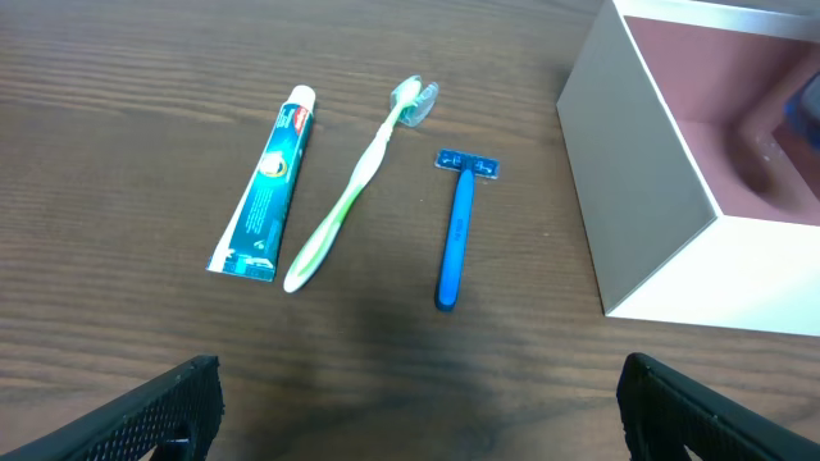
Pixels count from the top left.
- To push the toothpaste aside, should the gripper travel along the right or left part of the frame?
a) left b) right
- a) left
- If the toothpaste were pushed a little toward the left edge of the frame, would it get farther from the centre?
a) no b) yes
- b) yes
